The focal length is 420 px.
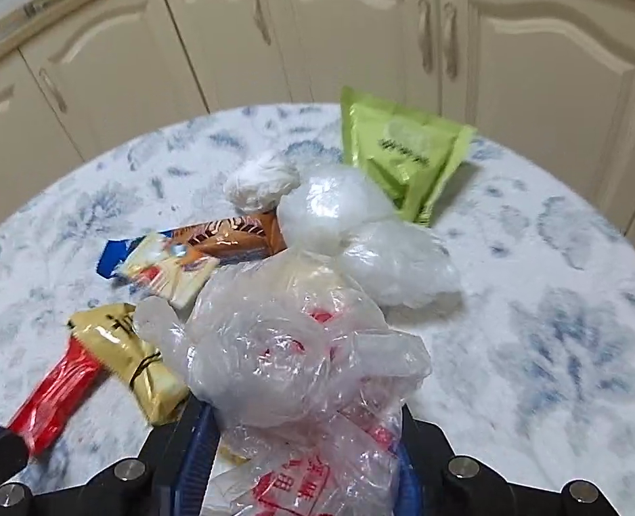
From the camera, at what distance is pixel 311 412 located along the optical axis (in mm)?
93

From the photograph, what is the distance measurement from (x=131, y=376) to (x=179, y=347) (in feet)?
0.23

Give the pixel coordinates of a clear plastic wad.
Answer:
(336,209)

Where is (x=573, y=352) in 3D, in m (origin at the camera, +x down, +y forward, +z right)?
(0.040, 0.157, 0.115)

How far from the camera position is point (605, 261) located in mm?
182

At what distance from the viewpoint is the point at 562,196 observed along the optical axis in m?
0.21

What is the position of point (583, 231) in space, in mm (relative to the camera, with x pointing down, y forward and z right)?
(-17, 196, 146)

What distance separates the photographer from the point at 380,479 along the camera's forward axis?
90 mm

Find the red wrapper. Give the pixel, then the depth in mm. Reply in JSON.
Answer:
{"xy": [58, 399], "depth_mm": 173}

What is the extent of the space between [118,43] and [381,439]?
3.894 ft

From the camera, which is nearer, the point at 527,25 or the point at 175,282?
the point at 175,282

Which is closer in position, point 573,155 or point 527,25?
point 527,25

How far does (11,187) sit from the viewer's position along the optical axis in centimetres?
86.8

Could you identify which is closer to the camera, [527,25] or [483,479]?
[483,479]

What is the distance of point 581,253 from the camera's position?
0.19 metres

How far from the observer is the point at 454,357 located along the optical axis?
0.550ft

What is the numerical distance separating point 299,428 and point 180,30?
1.24m

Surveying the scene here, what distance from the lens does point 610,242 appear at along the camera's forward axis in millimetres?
188

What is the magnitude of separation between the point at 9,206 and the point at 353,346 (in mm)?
1145

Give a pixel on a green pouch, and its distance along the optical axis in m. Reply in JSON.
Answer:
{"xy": [403, 155], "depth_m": 0.204}
